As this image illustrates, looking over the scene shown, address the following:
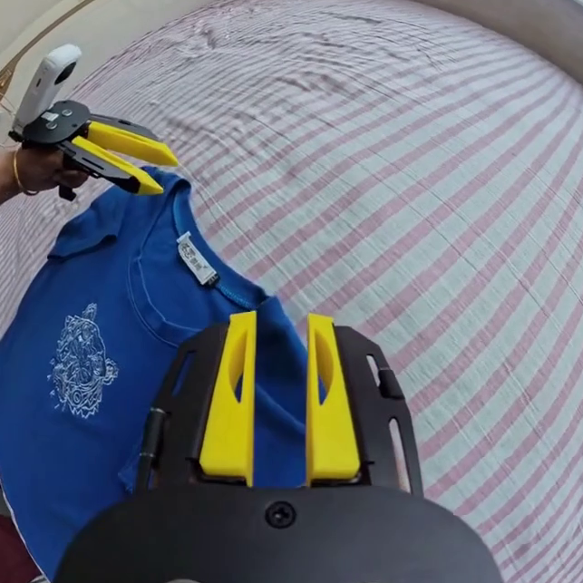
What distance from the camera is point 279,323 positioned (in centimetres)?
23.2

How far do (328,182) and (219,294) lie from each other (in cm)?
18.7

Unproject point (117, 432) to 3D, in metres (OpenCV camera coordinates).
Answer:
(-0.214, 0.169, 0.234)

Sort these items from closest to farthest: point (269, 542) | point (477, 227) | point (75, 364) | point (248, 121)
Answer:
point (269, 542)
point (477, 227)
point (75, 364)
point (248, 121)

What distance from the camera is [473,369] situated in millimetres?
200

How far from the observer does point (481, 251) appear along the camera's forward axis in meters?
0.237

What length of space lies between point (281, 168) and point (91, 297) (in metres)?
0.336

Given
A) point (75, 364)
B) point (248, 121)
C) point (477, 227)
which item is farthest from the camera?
point (248, 121)

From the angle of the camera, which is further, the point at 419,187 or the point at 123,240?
the point at 123,240

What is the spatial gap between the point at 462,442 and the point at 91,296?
0.505 metres

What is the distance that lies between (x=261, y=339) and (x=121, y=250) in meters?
0.266

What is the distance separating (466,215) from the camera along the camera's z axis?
0.833ft

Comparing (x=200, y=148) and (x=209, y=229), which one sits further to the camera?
(x=200, y=148)

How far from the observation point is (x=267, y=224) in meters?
0.294

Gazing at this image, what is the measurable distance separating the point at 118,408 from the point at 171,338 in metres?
0.120

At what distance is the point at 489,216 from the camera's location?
0.815 feet

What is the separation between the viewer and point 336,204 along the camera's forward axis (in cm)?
28.5

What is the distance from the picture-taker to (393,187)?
0.921 feet

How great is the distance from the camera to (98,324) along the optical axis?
0.962 ft

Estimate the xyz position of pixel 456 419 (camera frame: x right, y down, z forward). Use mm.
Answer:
(156, 115, 188)

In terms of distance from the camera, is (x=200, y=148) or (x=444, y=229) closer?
(x=444, y=229)

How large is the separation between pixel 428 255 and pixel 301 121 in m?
0.281

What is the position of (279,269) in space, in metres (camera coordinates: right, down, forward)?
(-0.013, -0.024, 0.272)
